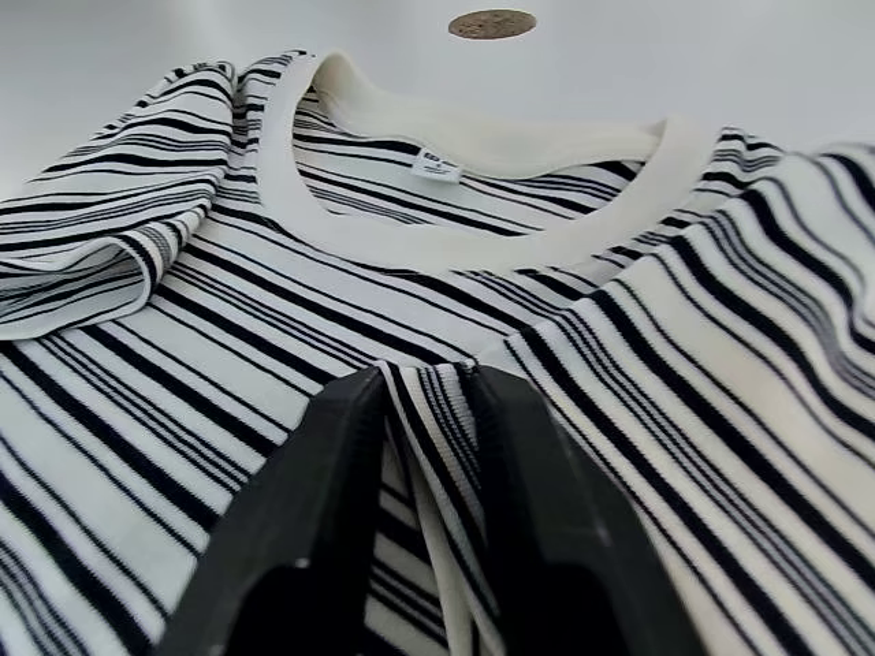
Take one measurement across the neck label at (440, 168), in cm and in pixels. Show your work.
Physical span ≈ 1.9 cm
Opposite edges: (415, 160), (459, 175)
Apparent span = √((459 − 415)² + (175 − 160)²) = 46 px
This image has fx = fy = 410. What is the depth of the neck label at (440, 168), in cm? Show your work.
Distance from the camera = focal length × physical span ÷ apparent span = 410 × 1.9 ÷ 46 = 16.9 cm
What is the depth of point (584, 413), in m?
0.10
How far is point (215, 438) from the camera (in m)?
0.11
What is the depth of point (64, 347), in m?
0.13
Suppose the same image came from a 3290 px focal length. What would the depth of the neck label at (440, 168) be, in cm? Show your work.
Distance from the camera = focal length × physical span ÷ apparent span = 3290 × 1.9 ÷ 46 = 135.9 cm
